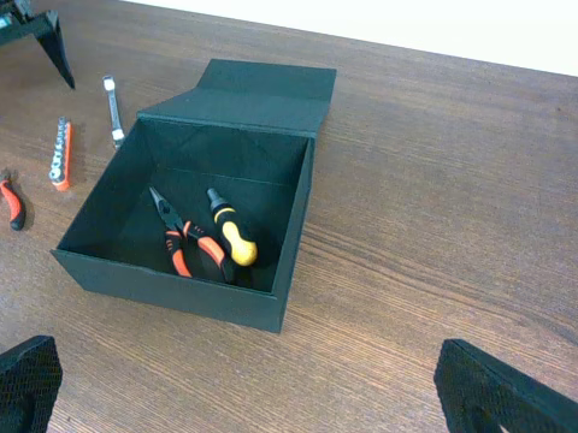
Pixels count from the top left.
the dark green box @ 224,138 from gripper fingertips - 36 cm.
the screwdriver @ 241,247 forward offset from the gripper tips along the approach axis - 27 cm.
